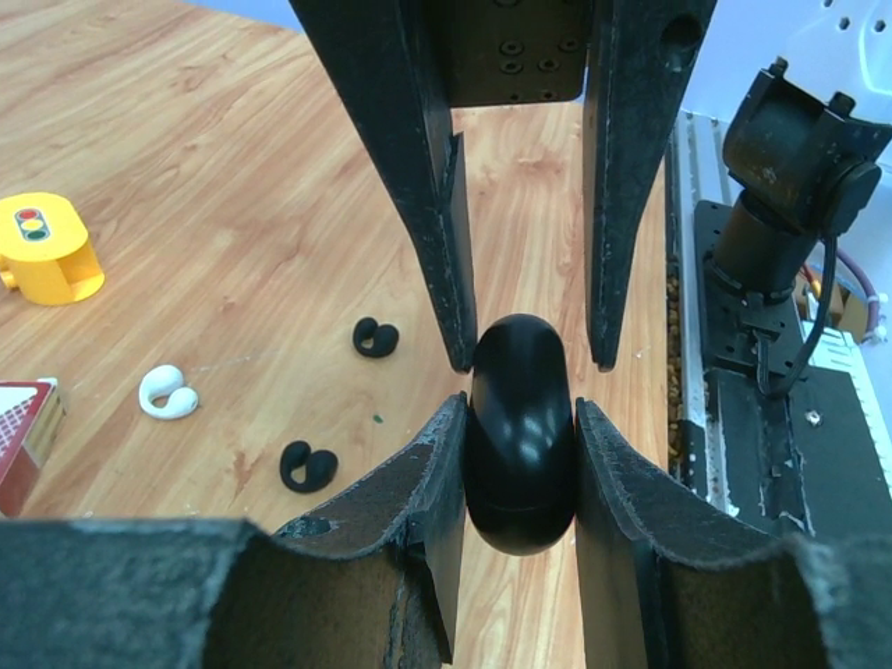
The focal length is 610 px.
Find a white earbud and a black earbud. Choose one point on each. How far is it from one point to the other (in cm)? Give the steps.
White earbud: at (165, 377), depth ≈ 28.6 cm
Black earbud: at (321, 460), depth ≈ 27.3 cm
Gap across the image ≈ 8.8 cm
Depth gap = 28.6 − 27.3 = 1.3 cm
Straight-line distance = √(gap across the image² + depth gap²) = √(8.8² + 1.3²) = 8.9 cm
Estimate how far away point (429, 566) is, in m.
0.074
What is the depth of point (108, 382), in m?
0.293
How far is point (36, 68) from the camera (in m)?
0.485
